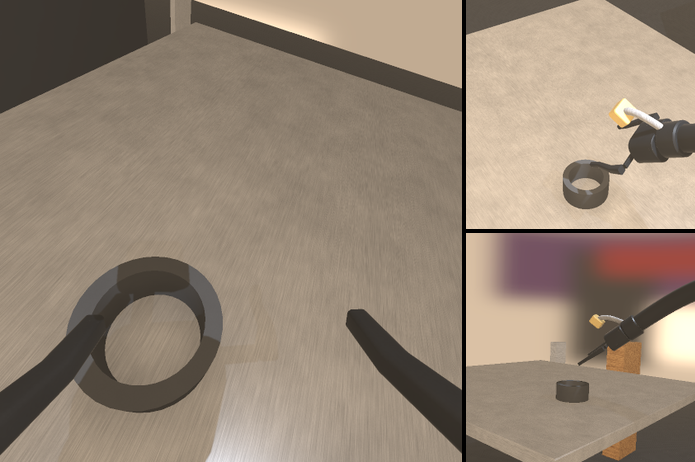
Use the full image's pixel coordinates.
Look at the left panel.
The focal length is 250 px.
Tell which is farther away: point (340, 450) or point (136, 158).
Looks like point (136, 158).
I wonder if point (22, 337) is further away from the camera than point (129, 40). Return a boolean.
False
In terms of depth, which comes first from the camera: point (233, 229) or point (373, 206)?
Point (233, 229) is closer to the camera.
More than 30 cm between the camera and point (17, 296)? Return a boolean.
False
